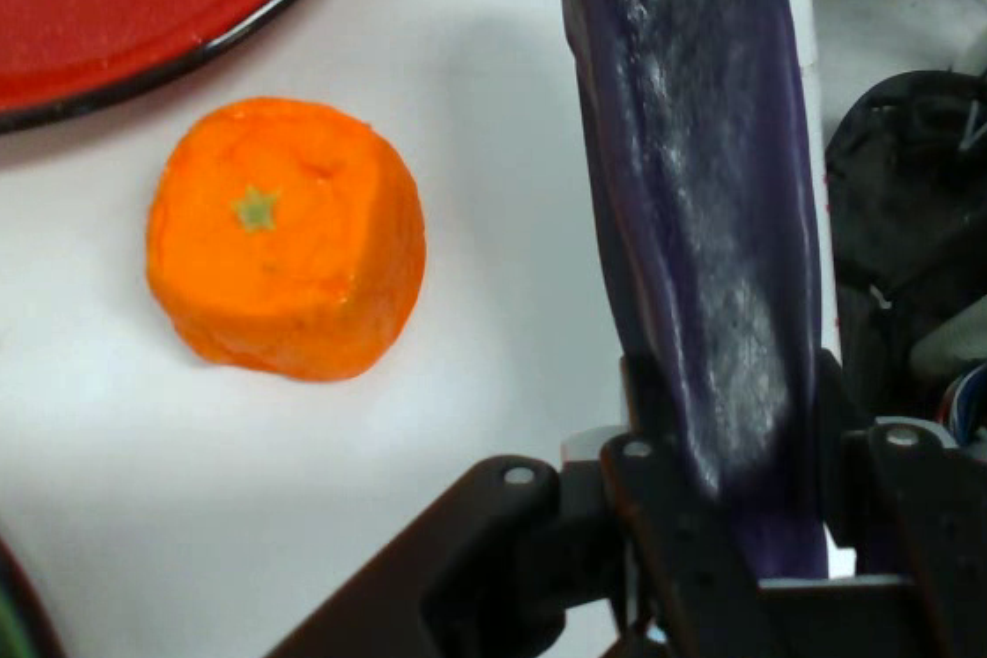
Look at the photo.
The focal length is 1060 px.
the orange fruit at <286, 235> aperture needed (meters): 0.07
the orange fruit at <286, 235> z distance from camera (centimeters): 22
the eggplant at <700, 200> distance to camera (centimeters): 17
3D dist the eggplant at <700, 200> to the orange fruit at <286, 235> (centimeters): 9
